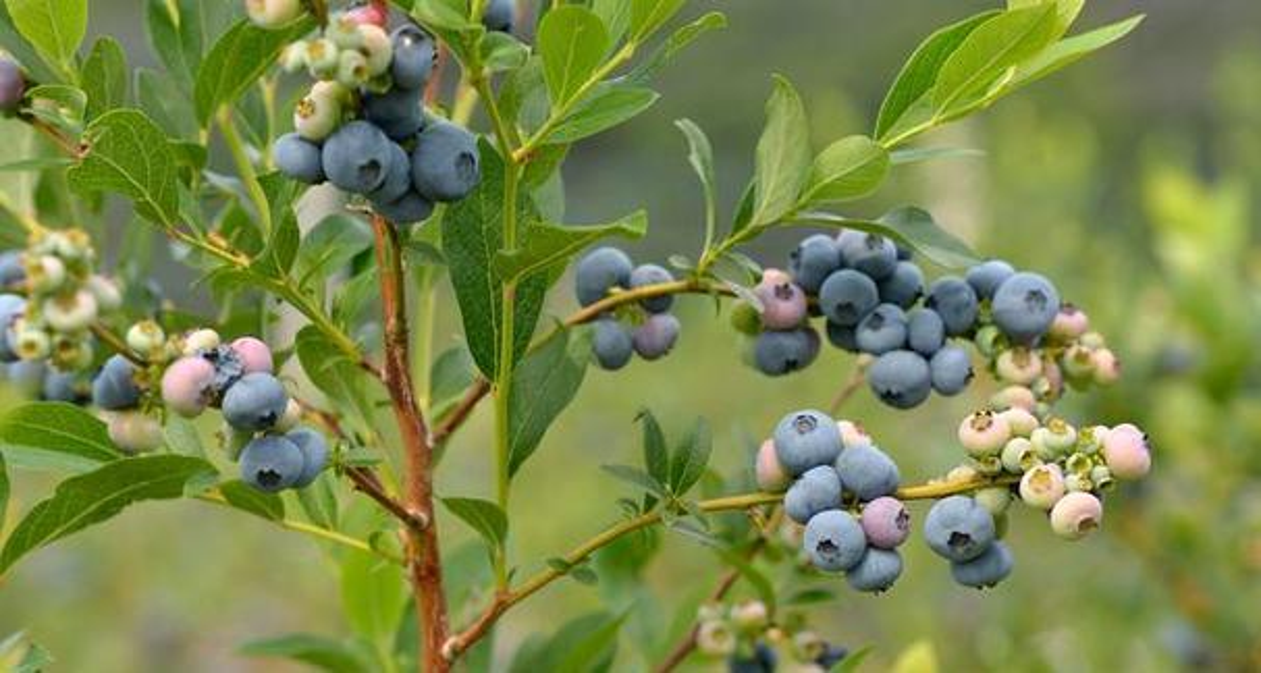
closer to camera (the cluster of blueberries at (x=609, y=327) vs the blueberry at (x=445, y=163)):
blueberry
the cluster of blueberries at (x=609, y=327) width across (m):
0.020
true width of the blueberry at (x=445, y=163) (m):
0.015
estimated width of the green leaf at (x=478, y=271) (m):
0.018
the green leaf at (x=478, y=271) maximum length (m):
0.045
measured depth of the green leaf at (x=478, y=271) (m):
0.516
